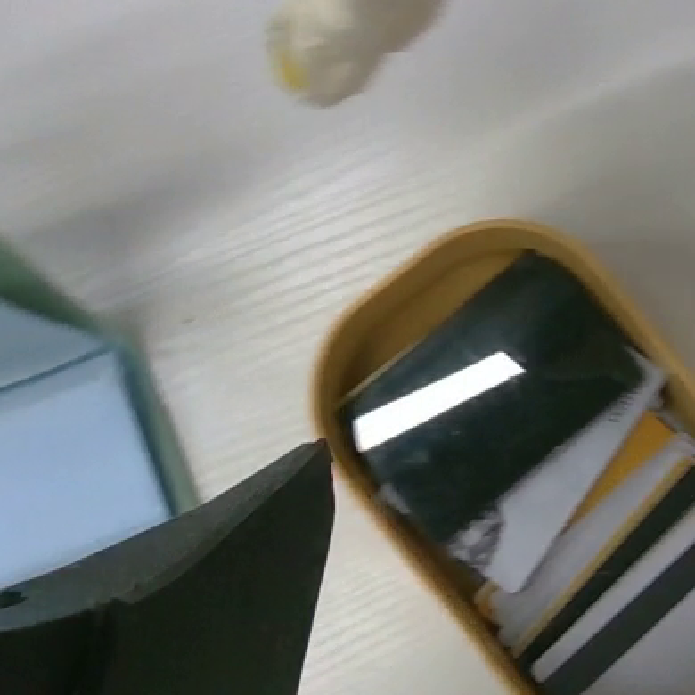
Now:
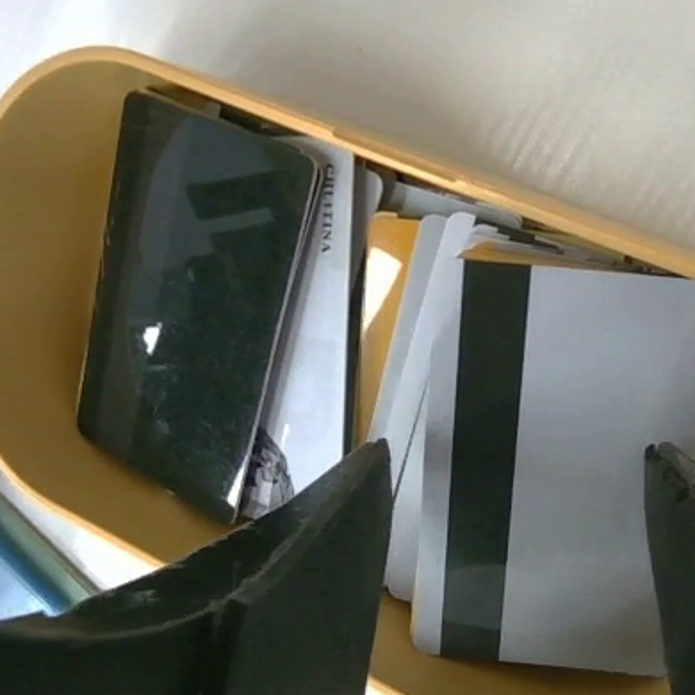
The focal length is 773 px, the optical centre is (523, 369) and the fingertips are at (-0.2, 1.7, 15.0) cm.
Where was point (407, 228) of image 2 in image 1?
[661, 434]
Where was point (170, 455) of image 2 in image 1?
[411, 475]
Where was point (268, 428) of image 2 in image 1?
[503, 500]
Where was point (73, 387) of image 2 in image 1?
[344, 390]
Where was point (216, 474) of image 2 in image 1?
[446, 508]
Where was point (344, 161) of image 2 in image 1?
[655, 379]
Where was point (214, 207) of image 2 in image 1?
[554, 356]
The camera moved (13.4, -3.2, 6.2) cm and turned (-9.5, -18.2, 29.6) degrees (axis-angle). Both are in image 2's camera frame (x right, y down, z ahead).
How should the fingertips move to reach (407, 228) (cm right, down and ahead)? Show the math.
In image 1: (661, 434)
Lens distortion: small
Corrected for the turn = (661, 434) rotated by (9.5, 18.2, -29.6) degrees = (912, 156)
Shift in x = 912 - 407 = 505 px
Pixels from centre = 912 - 523 = 389 px
Depth = (focal length * move right - pixels from centre * move ahead) / shift = (773 * 13.4 - 389 * 6.2) / 505 = (10358.2 - 2411.8) / 505 = 7946.4 / 505 = 15.7 cm
Right of the camera = (x - centre x) * depth / focal length = (407 - 523) * 15.7 / 773 = -2.4 cm
Down from the camera = (y - centre y) * depth / focal length = (228 - 369) * 15.7 / 773 = -2.9 cm
From the fingertips = (right, down, depth) - fingertips = (-2.4, -2.9, 15.7) - (-0.2, 1.7, 15.0) = (-2.2, -4.6, 0.7) cm
If I closed now, would that point be between the fingertips? no
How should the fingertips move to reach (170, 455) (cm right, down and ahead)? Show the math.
In image 1: (411, 475)
Lens distortion: small
Corrected for the turn = (411, 475) rotated by (9.5, 18.2, -29.6) degrees = (683, 330)
Shift in x = 683 - 170 = 513 px
Pixels from centre = 683 - 523 = 160 px
Depth = (focal length * move right - pixels from centre * move ahead) / shift = (773 * 13.4 - 160 * 6.2) / 513 = (10358.2 - 992) / 513 = 9366.2 / 513 = 18.3 cm
Right of the camera = (x - centre x) * depth / focal length = (170 - 523) * 18.3 / 773 = -8.4 cm
Down from the camera = (y - centre y) * depth / focal length = (455 - 369) * 18.3 / 773 = 2.0 cm
From the fingertips = (right, down, depth) - fingertips = (-8.4, 2.0, 18.3) - (-0.2, 1.7, 15.0) = (-8.2, 0.3, 3.3) cm
If I closed now, would that point be between the fingertips? no
